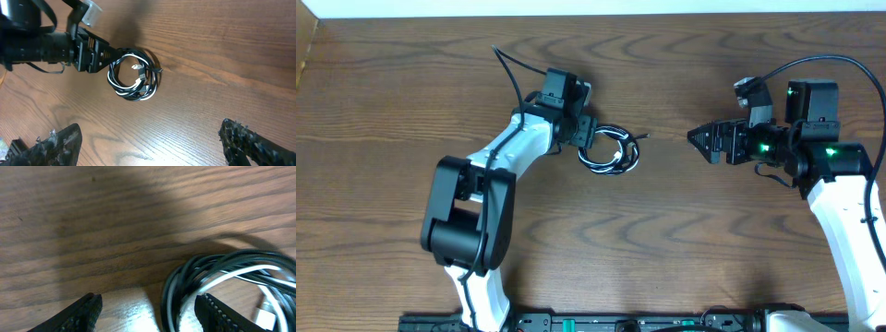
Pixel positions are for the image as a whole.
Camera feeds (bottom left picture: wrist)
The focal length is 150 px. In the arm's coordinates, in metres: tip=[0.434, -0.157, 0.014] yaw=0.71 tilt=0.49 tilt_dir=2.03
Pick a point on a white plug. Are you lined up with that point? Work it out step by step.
White plug: at (265, 313)
Spot straight below the gripper: (144, 292)
Gap right in the picture ≈ 0.105 m
Gap up in the picture ≈ -0.020 m
Picture right, in the arm's axes = (cos(yaw), sin(yaw)) = (cos(0.71), sin(0.71)) = (0.758, 0.652)
Picture up, in the arm's axes = (-sin(yaw), cos(yaw)) = (-0.652, 0.758)
Move = gap right * picture right + gap up * picture up = 0.105 * (0.758, 0.652) + (-0.020) * (-0.652, 0.758) = (0.093, 0.053) m
Goal = tip + move = (0.434, -0.157) + (0.093, 0.053) = (0.527, -0.104) m
Distance to move = sqrt(0.093^2 + 0.053^2) = 0.107 m
Lined up (within 0.02 m)? 0.107 >= 0.02, so no
